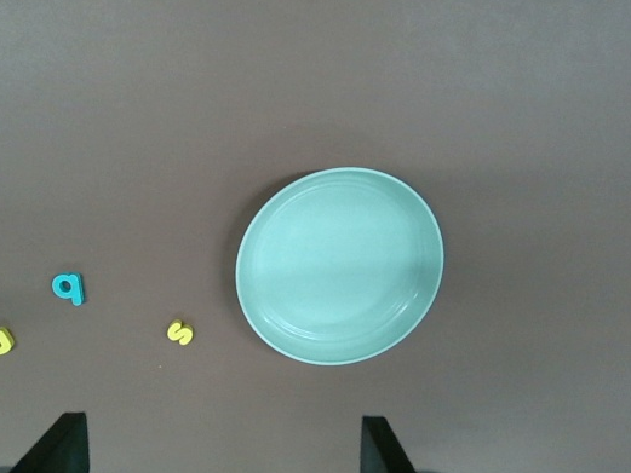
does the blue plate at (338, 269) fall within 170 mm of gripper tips No.
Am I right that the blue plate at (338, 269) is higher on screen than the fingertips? Yes.
